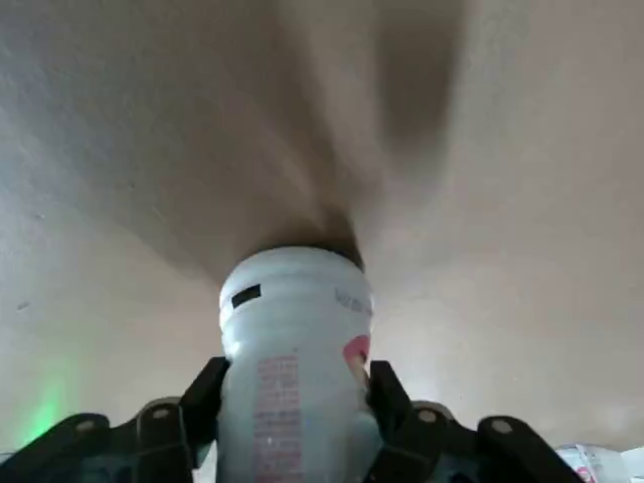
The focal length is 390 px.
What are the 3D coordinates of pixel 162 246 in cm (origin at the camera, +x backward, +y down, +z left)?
(-14.3, 0.0, 5.9)

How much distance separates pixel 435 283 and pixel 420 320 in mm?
39

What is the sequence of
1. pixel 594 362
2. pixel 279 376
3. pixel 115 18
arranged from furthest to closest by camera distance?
pixel 594 362 > pixel 279 376 > pixel 115 18

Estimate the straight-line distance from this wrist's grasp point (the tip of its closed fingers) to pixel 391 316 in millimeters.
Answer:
65

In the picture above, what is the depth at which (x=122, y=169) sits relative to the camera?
0.368ft

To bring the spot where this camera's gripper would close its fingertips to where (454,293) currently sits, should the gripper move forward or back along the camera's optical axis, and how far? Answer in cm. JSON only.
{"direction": "forward", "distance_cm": 2.9}

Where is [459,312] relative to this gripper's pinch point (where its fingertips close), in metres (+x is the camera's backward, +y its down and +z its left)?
(-0.047, -0.017, -0.079)

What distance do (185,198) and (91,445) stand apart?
0.234ft

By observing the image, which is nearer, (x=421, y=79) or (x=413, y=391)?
(x=421, y=79)

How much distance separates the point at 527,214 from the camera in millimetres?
140

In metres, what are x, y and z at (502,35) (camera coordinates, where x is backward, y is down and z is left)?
(-0.087, -0.048, -0.040)

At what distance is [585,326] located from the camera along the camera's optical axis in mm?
228

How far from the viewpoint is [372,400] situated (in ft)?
0.44

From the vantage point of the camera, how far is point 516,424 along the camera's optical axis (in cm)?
10.0

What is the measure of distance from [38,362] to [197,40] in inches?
9.07

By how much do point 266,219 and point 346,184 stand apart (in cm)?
3.1

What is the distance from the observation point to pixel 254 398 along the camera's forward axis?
0.374 ft

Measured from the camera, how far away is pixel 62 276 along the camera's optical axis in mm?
155

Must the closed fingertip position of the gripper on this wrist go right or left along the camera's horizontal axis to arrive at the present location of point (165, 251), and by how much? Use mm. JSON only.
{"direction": "left", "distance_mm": 51}

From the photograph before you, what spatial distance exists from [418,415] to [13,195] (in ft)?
0.44

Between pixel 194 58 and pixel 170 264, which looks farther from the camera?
pixel 170 264

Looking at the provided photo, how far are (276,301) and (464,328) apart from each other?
0.434ft

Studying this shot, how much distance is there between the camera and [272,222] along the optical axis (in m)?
0.14

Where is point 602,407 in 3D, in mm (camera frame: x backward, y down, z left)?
(-421, 174, -303)

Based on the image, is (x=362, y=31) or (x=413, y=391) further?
(x=413, y=391)

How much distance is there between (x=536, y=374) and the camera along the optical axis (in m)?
0.30

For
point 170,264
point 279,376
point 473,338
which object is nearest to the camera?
point 279,376
